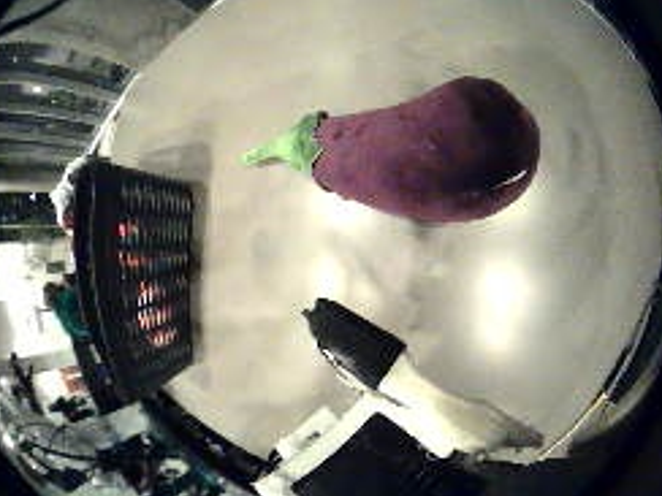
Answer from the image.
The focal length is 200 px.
Prompt: Report the depth value at pixel (x=354, y=82). Measure in mm.
Response: 161 millimeters

Prompt: I'm wondering how far pixel (x=408, y=296) is from pixel (x=153, y=261). Measure in mm.
Response: 285 millimeters

Prompt: If I'm looking through this camera, how far away is pixel (x=435, y=272)? Measure in mm.
Response: 159 millimeters

Prompt: Can you tell me whether pixel (x=294, y=299) or pixel (x=153, y=107) is closer to the camera?
Response: Pixel (x=294, y=299)

Prompt: Kindly provide the distance between pixel (x=294, y=299) and pixel (x=354, y=82). Measure in mm.
Response: 225 millimeters

Prompt: How far away from the viewer does pixel (x=408, y=296) sit? Measure in mm.
Response: 168 millimeters

